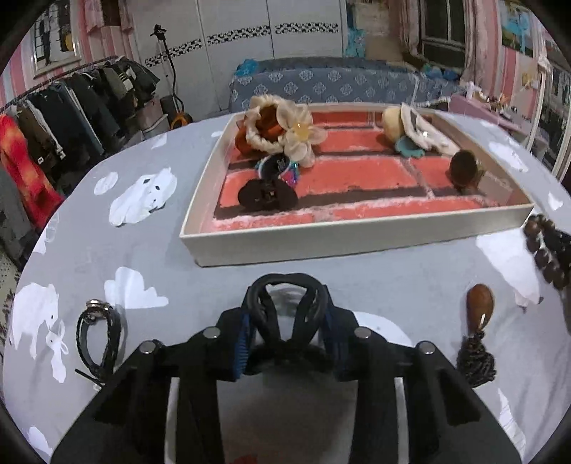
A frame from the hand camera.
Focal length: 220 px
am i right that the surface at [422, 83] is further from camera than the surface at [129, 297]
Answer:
Yes.
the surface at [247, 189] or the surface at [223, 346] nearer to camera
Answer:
surface at [223, 346]
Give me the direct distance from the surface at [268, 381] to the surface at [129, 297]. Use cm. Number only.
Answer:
12
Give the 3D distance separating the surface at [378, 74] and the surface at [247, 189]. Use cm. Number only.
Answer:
148
